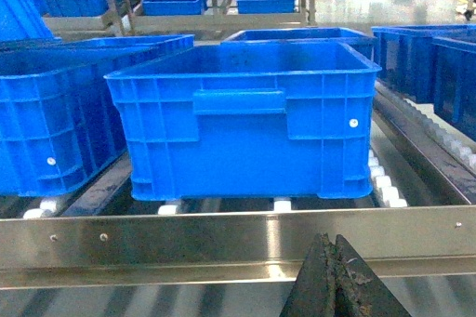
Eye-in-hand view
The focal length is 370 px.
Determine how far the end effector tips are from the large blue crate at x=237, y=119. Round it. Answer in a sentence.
The separation between the fingertips and the large blue crate at x=237, y=119 measures 35 centimeters.

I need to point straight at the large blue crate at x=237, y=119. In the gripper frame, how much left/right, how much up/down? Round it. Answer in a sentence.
The sideways and vertical offset from the gripper's axis to the large blue crate at x=237, y=119 is 8 centimeters to the left and 10 centimeters down.

